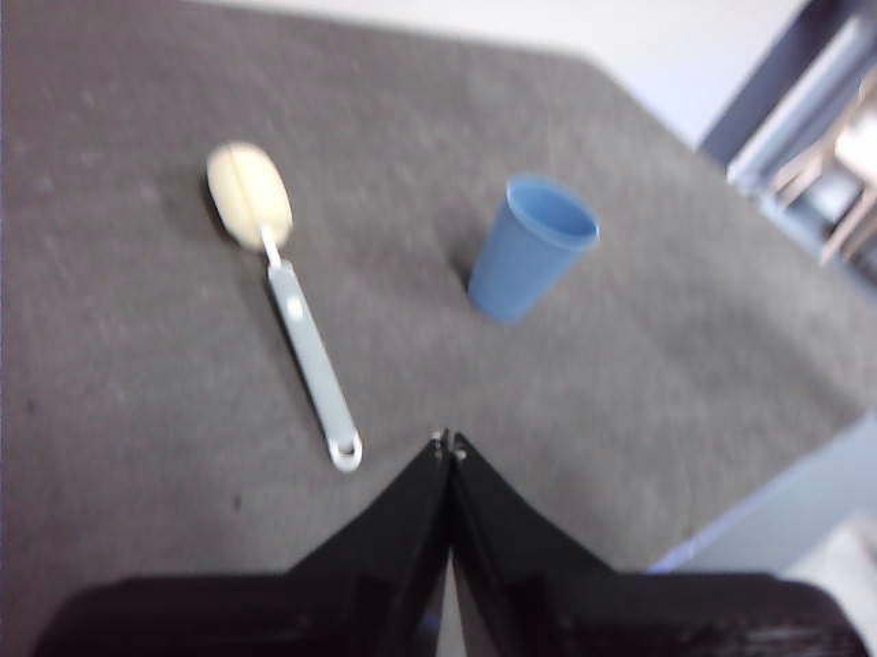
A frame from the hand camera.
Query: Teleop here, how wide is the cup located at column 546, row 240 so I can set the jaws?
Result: About 71 millimeters.
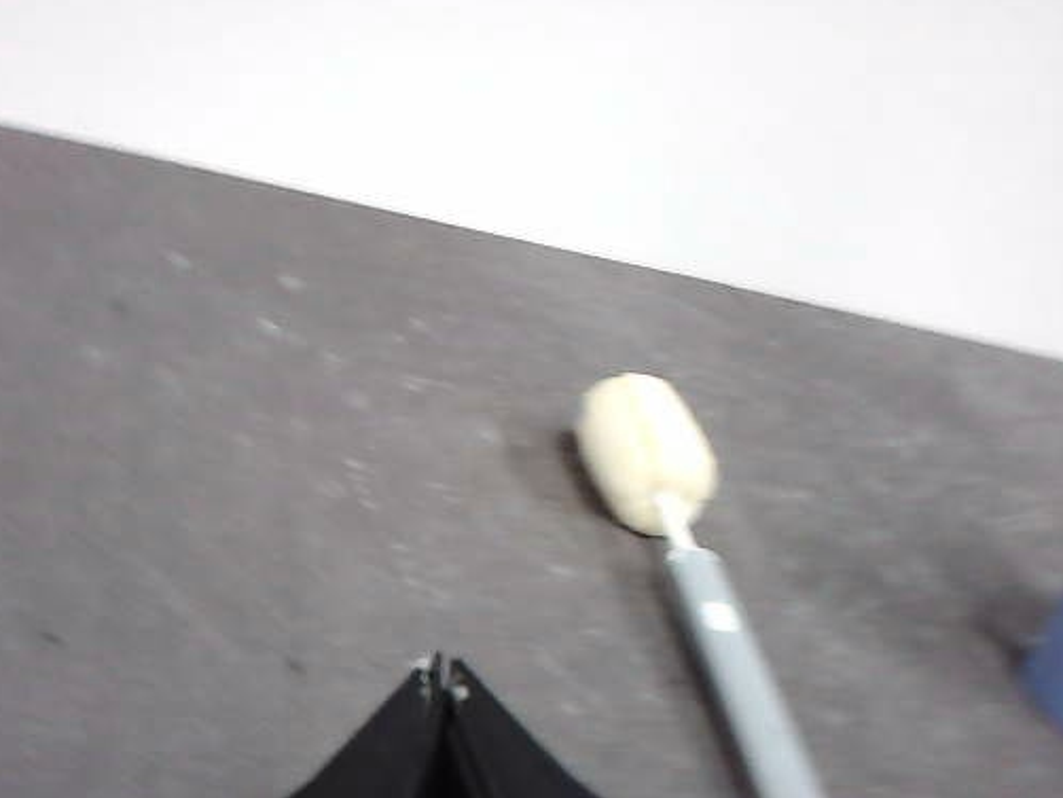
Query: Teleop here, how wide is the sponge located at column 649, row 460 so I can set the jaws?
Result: About 55 millimeters.
